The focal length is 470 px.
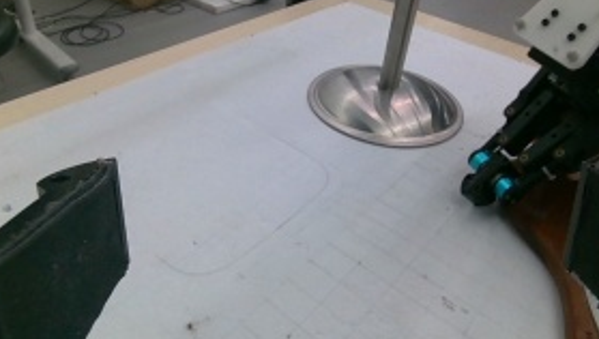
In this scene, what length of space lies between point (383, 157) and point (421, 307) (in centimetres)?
14.2

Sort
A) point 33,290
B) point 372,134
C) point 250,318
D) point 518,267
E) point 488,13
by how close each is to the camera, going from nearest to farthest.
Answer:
point 33,290
point 250,318
point 518,267
point 372,134
point 488,13

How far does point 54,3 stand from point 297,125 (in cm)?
232.4

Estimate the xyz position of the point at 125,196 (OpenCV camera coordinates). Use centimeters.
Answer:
(-12.1, 1.8, 32.3)

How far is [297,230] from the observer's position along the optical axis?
0.311 meters

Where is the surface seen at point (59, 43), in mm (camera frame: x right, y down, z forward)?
(-994, -519, 1898)

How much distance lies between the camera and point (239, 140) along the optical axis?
0.384 m

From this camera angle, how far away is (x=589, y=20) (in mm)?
250

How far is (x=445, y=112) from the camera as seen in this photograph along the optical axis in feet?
1.435

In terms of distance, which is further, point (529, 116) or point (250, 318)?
point (529, 116)

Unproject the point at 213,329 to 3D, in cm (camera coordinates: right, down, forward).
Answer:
(-4.6, 8.5, 25.0)

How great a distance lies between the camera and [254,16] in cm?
227.2

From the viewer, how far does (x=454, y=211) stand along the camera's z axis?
338 millimetres

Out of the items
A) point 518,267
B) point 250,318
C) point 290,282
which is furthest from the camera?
point 518,267

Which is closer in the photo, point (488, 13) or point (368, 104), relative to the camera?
point (368, 104)

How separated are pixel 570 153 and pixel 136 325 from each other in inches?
10.94

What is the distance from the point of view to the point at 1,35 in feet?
3.268

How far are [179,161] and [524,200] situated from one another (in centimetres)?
25.7

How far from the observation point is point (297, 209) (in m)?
0.326

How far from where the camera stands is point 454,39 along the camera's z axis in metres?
0.594

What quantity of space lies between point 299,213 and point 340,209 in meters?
0.030

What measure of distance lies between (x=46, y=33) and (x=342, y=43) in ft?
6.136

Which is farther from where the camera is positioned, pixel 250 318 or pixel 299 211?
pixel 299 211
